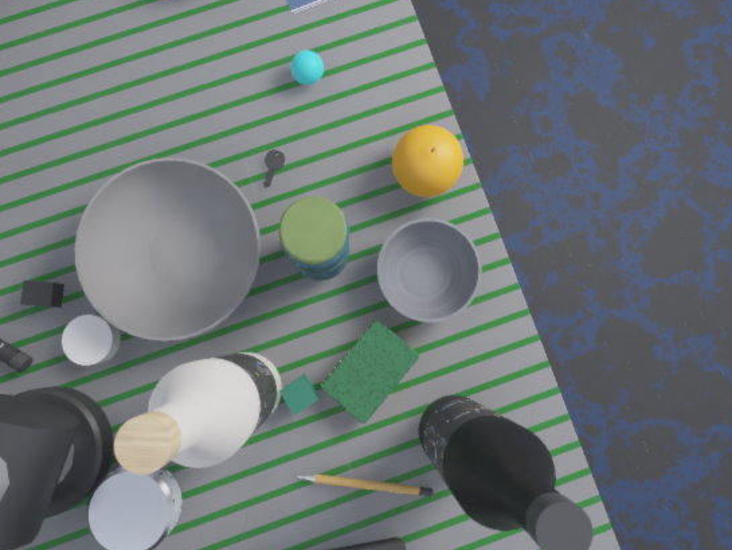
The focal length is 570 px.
distance camera to the key located at (273, 164): 62 cm
closer to camera (the cube located at (300, 394) vs the bottle located at (200, 413)): the bottle
which farther the spot at pixel (207, 311) or the spot at pixel (519, 114): the spot at pixel (519, 114)
the spot at pixel (613, 437) distance from lens: 129 cm
the spot at pixel (363, 409) depth (from camera): 57 cm
the sponge located at (370, 371) range from camera: 57 cm
